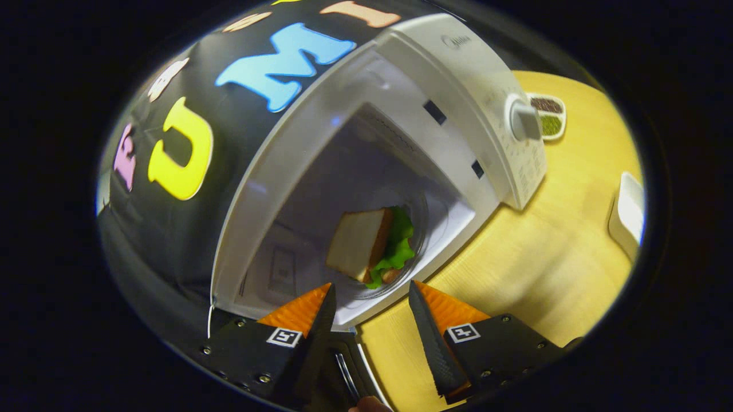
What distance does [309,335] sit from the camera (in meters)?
0.072

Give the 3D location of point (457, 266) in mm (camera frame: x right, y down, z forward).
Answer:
(118, 85, 212)

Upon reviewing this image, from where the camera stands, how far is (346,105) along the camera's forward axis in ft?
0.293

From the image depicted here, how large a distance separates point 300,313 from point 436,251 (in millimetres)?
163

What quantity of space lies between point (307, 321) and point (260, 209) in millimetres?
87

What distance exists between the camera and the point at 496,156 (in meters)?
0.119

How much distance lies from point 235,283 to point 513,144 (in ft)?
0.948

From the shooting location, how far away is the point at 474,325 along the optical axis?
0.209 feet

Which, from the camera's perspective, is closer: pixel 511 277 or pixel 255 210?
pixel 255 210

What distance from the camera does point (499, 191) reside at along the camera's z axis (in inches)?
6.54

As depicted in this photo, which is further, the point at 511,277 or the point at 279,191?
the point at 511,277

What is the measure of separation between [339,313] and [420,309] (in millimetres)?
199

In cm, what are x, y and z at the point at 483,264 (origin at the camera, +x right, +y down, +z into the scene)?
(14.2, 7.6, 18.6)

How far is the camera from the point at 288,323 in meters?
0.080

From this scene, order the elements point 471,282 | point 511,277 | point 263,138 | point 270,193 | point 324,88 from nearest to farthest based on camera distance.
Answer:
point 324,88 < point 270,193 < point 511,277 < point 471,282 < point 263,138

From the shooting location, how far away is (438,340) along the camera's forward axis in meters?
0.063

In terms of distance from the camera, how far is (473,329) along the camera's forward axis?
0.197ft
